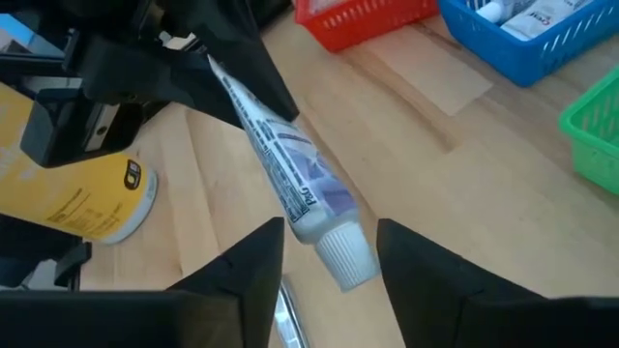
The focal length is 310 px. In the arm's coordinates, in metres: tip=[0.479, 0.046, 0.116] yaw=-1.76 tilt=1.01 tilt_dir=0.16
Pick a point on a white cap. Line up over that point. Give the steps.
White cap: at (344, 251)
Going straight down, the gripper lands at: (336, 229)
Error right in the image: about 0.005 m
Error up in the image: about -0.010 m
Image right, in the arm's axes = (cos(yaw), sin(yaw)) = (cos(-1.76), sin(-1.76)) = (-0.188, -0.982)
Image up, in the arm's axes = (-sin(yaw), cos(yaw)) = (0.982, -0.188)
Move = error right * image right + error up * image up = 0.005 * (-0.188, -0.982) + (-0.010) * (0.982, -0.188) = (-0.011, -0.003) m
New position = tip + move = (0.479, 0.046) + (-0.011, -0.003) = (0.468, 0.043) m
Distance to move = sqrt((-0.011)^2 + (-0.003)^2) = 0.011 m
Lined up before moving (within 0.02 m)? 0.011 < 0.02, so yes
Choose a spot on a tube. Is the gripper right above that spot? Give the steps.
Tube: at (316, 199)
Going straight down, the gripper lands at: (336, 229)
Error right in the image: about 0.000 m
Error up in the image: about 0.004 m
Image right, in the arm's axes = (cos(yaw), sin(yaw)) = (cos(-1.76), sin(-1.76)) = (-0.188, -0.982)
Image up, in the arm's axes = (-sin(yaw), cos(yaw)) = (0.982, -0.188)
Move = error right * image right + error up * image up = 0.000 * (-0.188, -0.982) + 0.004 * (0.982, -0.188) = (0.004, -0.001) m
New position = tip + move = (0.479, 0.046) + (0.004, -0.001) = (0.483, 0.045) m
Distance to move = sqrt(0.004^2 + (-0.001)^2) = 0.004 m
Lined up (within 0.02 m)? 0.004 < 0.02, so yes
